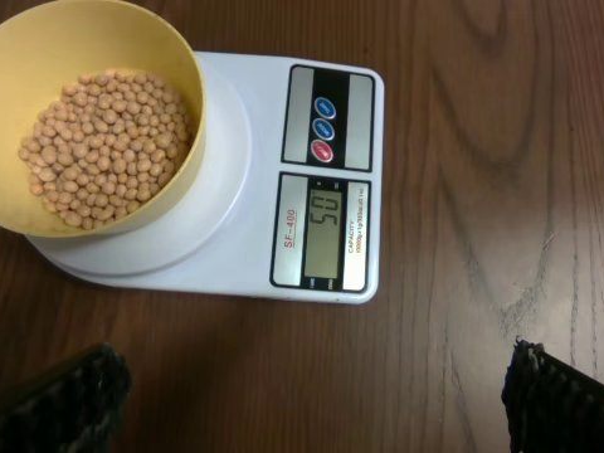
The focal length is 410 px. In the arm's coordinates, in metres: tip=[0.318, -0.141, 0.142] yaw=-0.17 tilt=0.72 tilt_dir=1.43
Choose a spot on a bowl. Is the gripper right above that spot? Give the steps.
Bowl: pixel (16, 63)
Going straight down, the gripper lands at: (323, 350)
Gap right in the picture ≈ -0.155 m
Gap up in the picture ≈ 0.140 m
Picture right, in the arm's axes = (cos(yaw), sin(yaw)) = (cos(-0.17), sin(-0.17)) = (0.986, -0.169)
Picture up, in the arm's axes = (-sin(yaw), cos(yaw)) = (0.169, 0.986)
Move = gap right × picture right + gap up × picture up = -0.155 × (0.986, -0.169) + 0.140 × (0.169, 0.986) = (-0.129, 0.164) m
Target = tip + move = (0.318, -0.141) + (-0.129, 0.164) = (0.189, 0.023) m
Length of the move = √((-0.129)² + 0.164²) = 0.209 m
Lined up (within 0.02 m)? 0.209 ≥ 0.02, so no
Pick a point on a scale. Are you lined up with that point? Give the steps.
Scale: pixel (230, 165)
Going straight down, the gripper lands at: (323, 350)
Gap right in the picture ≈ -0.053 m
Gap up in the picture ≈ 0.102 m
Picture right, in the arm's axes = (cos(yaw), sin(yaw)) = (cos(-0.17), sin(-0.17)) = (0.986, -0.169)
Picture up, in the arm's axes = (-sin(yaw), cos(yaw)) = (0.169, 0.986)
Move = gap right × picture right + gap up × picture up = -0.053 × (0.986, -0.169) + 0.102 × (0.169, 0.986) = (-0.035, 0.110) m
Target = tip + move = (0.318, -0.141) + (-0.035, 0.110) = (0.283, -0.031) m
Length of the move = √((-0.035)² + 0.110²) = 0.115 m
Lined up (within 0.02 m)? 0.115 ≥ 0.02, so no
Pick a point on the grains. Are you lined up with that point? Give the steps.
Grains: pixel (105, 145)
Going straight down, the gripper lands at: (323, 350)
Gap right in the picture ≈ -0.116 m
Gap up in the picture ≈ 0.105 m
Picture right, in the arm's axes = (cos(yaw), sin(yaw)) = (cos(-0.17), sin(-0.17)) = (0.986, -0.169)
Picture up, in the arm's axes = (-sin(yaw), cos(yaw)) = (0.169, 0.986)
Move = gap right × picture right + gap up × picture up = -0.116 × (0.986, -0.169) + 0.105 × (0.169, 0.986) = (-0.097, 0.123) m
Target = tip + move = (0.318, -0.141) + (-0.097, 0.123) = (0.221, -0.018) m
Length of the move = √((-0.097)² + 0.123²) = 0.157 m
Lined up (within 0.02 m)? 0.157 ≥ 0.02, so no
